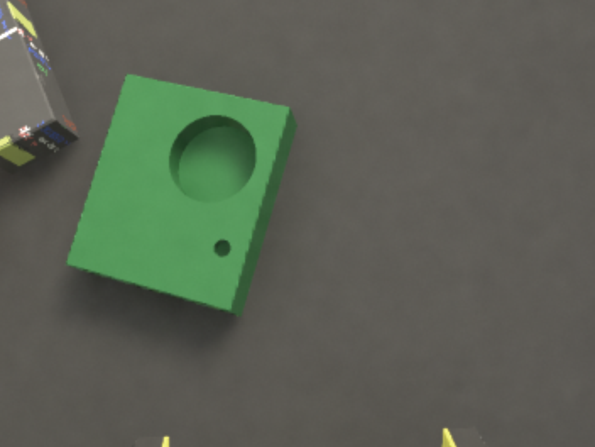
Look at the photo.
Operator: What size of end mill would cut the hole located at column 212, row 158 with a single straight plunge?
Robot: 3.1 cm
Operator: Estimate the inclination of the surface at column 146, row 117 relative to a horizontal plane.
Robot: 0 deg
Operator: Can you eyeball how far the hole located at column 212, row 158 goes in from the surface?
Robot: 1.1 cm
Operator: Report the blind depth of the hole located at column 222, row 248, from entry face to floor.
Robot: 0.4 cm
